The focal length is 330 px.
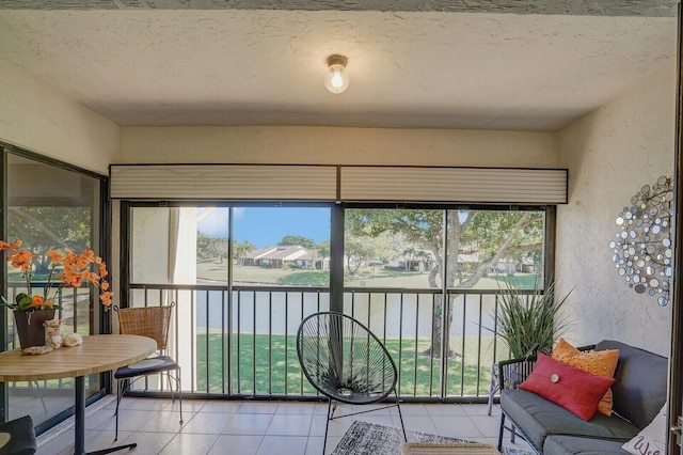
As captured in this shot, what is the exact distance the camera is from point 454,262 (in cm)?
295

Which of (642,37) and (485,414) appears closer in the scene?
(642,37)

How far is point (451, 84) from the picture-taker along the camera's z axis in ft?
7.06

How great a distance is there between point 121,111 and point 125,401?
95.2 inches

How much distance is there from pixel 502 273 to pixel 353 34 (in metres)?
2.34

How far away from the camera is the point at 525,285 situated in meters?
2.96

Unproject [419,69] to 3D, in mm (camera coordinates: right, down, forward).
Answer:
(464, -931, 1972)

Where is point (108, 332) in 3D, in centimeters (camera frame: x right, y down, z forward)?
(-200, 90, 287)

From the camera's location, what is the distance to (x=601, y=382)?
1.87 meters

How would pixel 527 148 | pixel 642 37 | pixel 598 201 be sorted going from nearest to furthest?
pixel 642 37
pixel 598 201
pixel 527 148

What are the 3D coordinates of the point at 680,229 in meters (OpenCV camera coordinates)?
(0.89, 0.00, 0.87)

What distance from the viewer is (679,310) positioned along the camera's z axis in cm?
87

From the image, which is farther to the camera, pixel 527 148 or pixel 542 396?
pixel 527 148

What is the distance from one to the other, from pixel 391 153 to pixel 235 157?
134cm

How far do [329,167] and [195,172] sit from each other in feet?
3.67

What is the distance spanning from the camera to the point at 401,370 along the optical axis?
3049 millimetres

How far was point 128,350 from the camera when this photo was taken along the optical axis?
79.6 inches

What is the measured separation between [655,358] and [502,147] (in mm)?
1792

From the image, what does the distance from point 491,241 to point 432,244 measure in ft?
1.75

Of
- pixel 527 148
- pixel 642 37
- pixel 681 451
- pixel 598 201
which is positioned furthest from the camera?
pixel 527 148

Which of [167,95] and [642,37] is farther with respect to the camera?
[167,95]

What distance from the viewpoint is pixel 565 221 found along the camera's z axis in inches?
110

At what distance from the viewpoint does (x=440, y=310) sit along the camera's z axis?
116 inches
